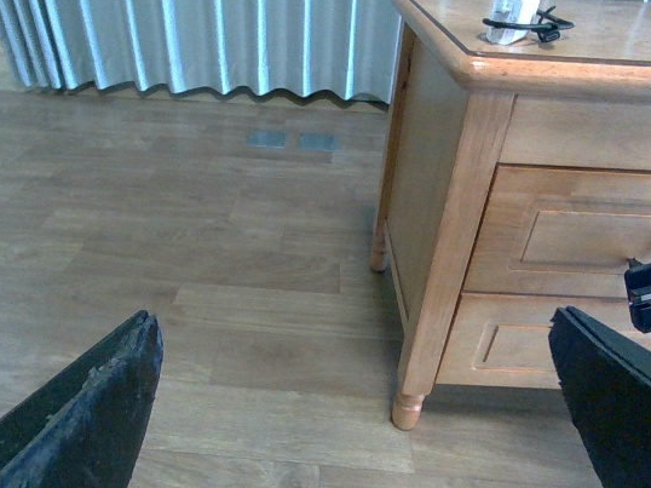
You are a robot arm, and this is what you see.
depth of the surface at (435, 228)
[a] 21.8 centimeters [b] 32.5 centimeters [c] 48.6 centimeters
Answer: [c]
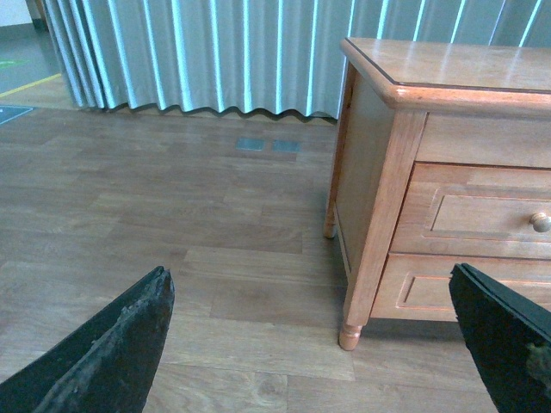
depth of the surface at (542, 274)
[a] 105.9 centimeters [b] 53.0 centimeters
Answer: [b]
